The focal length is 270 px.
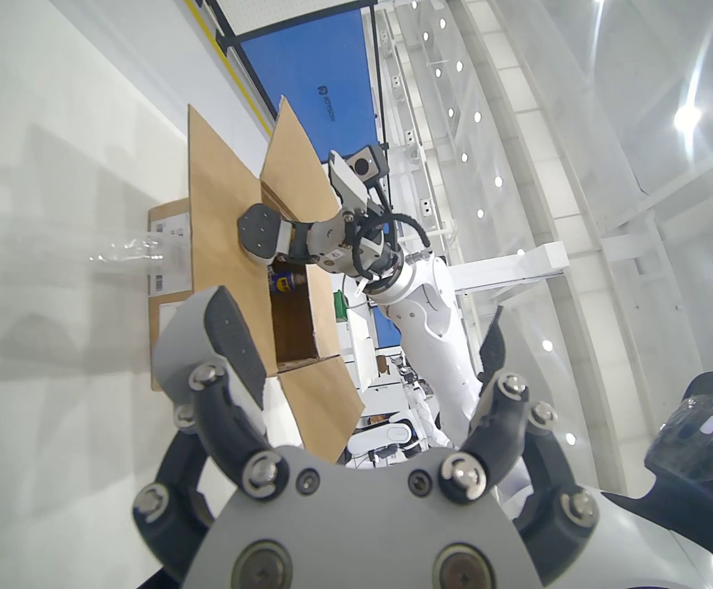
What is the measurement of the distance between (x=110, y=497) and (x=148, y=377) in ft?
0.40

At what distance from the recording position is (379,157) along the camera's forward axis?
0.963 feet

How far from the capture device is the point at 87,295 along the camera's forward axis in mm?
250

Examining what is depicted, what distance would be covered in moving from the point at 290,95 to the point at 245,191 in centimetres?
267.4

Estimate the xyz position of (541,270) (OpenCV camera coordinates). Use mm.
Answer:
(2903, -386, 4306)

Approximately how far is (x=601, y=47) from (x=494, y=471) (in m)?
5.55

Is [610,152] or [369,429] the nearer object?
[369,429]

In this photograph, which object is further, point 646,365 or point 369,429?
point 646,365

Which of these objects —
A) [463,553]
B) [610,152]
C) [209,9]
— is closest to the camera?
[463,553]

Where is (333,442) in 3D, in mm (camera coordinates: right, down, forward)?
(-40, 191, 338)

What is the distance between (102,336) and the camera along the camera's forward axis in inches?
10.16

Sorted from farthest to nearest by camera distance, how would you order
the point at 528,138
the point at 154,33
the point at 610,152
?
the point at 528,138
the point at 610,152
the point at 154,33

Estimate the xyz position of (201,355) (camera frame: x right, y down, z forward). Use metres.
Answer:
(-0.050, 0.019, 0.079)

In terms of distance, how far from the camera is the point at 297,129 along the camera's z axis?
36.9 centimetres

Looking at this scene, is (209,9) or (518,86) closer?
(209,9)

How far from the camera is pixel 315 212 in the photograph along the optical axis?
1.602 feet

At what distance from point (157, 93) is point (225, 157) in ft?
5.03

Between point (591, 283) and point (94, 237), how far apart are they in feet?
17.60

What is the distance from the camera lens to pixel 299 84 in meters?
2.21

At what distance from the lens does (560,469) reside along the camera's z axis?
67 millimetres

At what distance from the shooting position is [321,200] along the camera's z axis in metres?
0.50

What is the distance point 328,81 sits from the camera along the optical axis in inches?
86.51

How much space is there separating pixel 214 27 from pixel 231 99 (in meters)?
0.49
